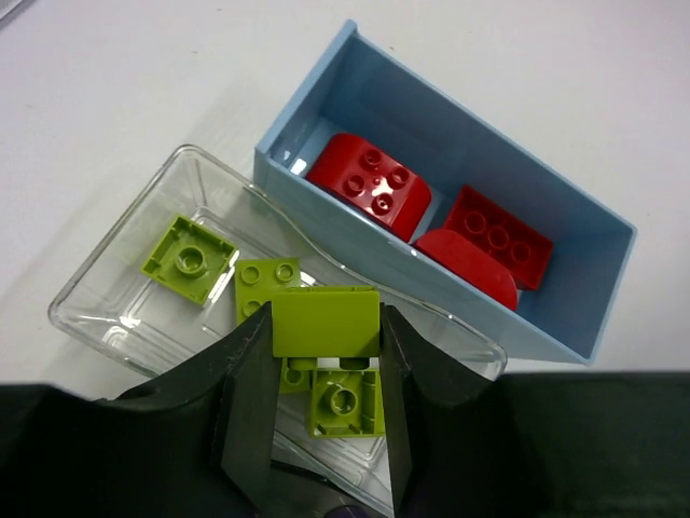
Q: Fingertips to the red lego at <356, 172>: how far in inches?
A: 3.2
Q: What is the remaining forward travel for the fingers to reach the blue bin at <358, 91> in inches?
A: 4.6
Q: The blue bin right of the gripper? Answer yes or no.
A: yes
